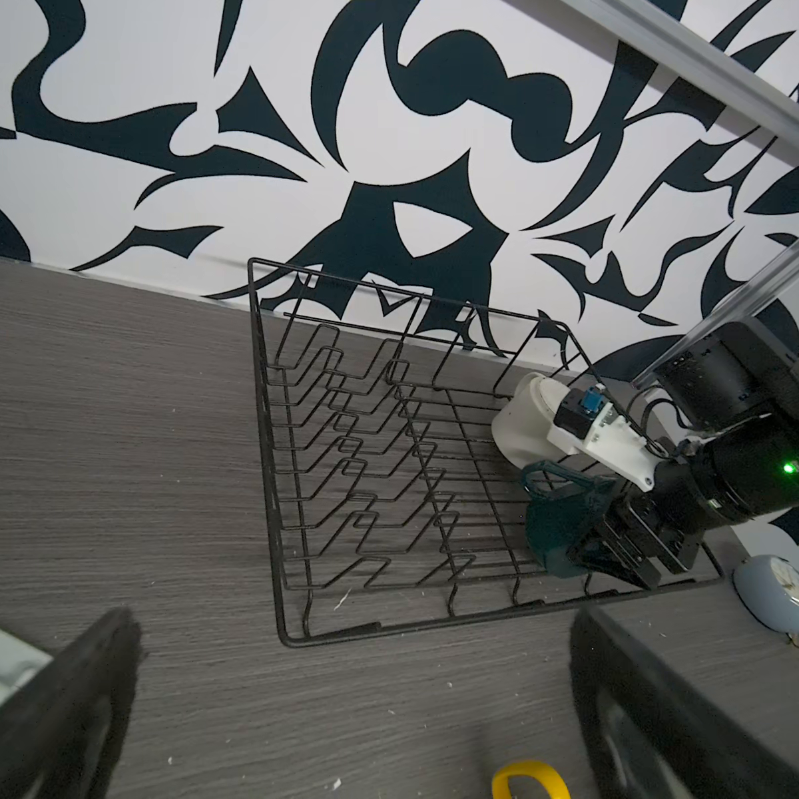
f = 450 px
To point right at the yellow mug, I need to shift 12.6 centimeters right and 26.5 centimeters down.
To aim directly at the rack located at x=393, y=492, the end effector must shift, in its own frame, down.
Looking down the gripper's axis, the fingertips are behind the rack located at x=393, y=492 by 32.2 centimeters.
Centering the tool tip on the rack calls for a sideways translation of 5.3 centimeters right.
